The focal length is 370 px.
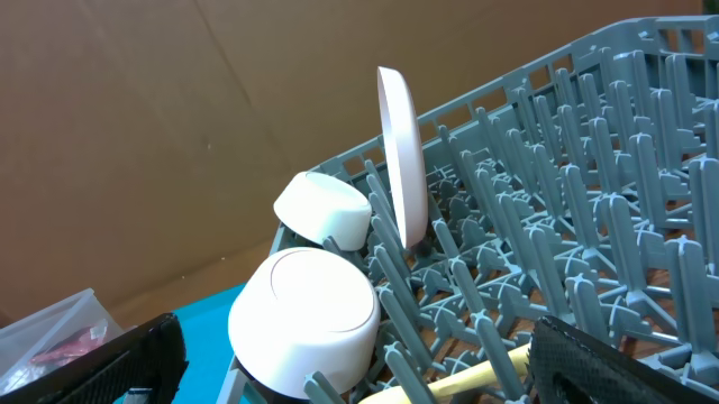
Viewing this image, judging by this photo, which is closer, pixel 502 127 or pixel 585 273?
pixel 585 273

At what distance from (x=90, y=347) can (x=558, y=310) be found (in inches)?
25.89

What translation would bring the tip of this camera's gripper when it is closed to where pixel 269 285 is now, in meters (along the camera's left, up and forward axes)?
(0.063, -0.027, 0.172)

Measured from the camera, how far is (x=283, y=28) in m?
0.525

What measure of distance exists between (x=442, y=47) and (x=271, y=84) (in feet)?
0.862

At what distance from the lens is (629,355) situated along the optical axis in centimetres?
22.3

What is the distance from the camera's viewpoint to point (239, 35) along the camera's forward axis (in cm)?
52.9

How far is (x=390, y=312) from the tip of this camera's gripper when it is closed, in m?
0.168

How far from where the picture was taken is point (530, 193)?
0.392m

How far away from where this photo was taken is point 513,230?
0.295 meters

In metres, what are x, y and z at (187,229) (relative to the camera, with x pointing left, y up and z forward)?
(0.314, -0.054, 0.675)

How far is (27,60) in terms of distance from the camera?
53.9cm

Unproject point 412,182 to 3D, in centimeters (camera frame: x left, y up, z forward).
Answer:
(-4.6, 1.5, 29.9)

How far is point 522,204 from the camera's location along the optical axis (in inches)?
14.57

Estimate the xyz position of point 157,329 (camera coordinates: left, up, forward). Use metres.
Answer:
(0.046, -0.030, 0.084)

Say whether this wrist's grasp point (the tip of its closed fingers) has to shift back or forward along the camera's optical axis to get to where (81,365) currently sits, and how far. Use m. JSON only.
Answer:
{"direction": "back", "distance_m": 0.029}

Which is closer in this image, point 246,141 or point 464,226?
point 464,226

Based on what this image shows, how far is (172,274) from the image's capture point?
0.720m

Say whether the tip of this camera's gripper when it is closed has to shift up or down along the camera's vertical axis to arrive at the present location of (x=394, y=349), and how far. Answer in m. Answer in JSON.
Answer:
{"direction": "down", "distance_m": 0.049}

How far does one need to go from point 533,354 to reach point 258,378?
0.196 m

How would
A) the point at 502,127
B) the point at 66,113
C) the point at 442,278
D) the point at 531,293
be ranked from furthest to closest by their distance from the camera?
the point at 66,113 > the point at 502,127 > the point at 442,278 > the point at 531,293

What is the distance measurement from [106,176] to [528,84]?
689mm

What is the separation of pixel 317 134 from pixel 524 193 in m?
0.331

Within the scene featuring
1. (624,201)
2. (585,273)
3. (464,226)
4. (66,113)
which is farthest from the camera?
(66,113)

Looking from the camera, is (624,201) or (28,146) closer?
(624,201)

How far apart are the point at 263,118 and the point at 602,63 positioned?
484 mm

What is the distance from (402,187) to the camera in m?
0.301
